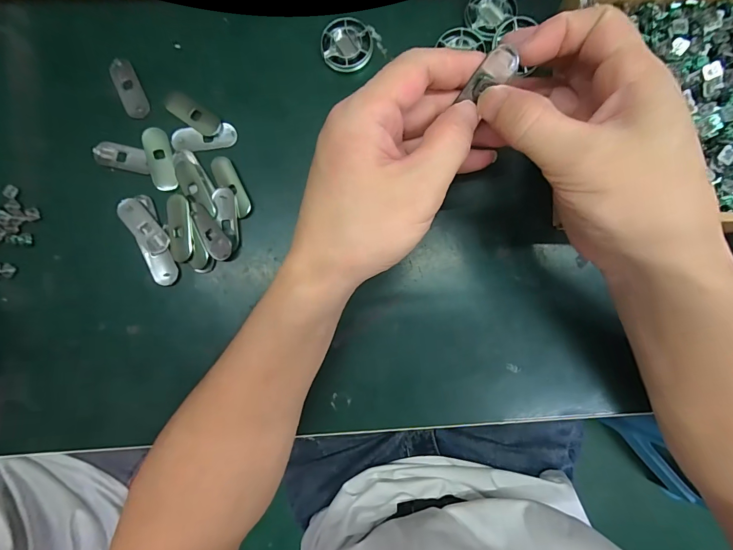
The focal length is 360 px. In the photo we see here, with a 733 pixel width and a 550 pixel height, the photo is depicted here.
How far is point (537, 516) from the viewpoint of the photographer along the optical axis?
0.298 meters

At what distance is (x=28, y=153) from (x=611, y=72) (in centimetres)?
40.0

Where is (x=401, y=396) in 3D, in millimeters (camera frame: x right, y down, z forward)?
(27, 91, 271)

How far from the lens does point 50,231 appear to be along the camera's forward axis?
11.41 inches

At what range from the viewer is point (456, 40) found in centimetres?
27.7

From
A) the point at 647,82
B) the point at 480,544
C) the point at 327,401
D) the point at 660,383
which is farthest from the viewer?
the point at 480,544

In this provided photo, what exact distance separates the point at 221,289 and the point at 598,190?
9.85 inches

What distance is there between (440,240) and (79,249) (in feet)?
0.916

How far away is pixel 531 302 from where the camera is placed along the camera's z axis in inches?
10.83

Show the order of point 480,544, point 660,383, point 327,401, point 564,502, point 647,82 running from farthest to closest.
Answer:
point 564,502, point 480,544, point 327,401, point 660,383, point 647,82

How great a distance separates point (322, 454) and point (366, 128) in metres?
0.392

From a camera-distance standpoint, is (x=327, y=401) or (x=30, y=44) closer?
(x=327, y=401)

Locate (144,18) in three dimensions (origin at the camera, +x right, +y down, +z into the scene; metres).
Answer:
(-0.176, -0.203, 0.296)

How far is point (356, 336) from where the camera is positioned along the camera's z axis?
0.278 metres

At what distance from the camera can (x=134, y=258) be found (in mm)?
279

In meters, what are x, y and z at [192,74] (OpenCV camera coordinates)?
(-0.136, -0.157, 0.292)

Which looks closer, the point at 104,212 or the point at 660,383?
the point at 660,383

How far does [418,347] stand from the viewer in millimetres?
275

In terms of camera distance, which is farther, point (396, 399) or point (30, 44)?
point (30, 44)

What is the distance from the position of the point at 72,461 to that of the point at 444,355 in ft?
1.658

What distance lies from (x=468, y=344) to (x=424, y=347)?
0.109 ft

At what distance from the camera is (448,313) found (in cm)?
27.5

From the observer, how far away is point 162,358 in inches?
11.05
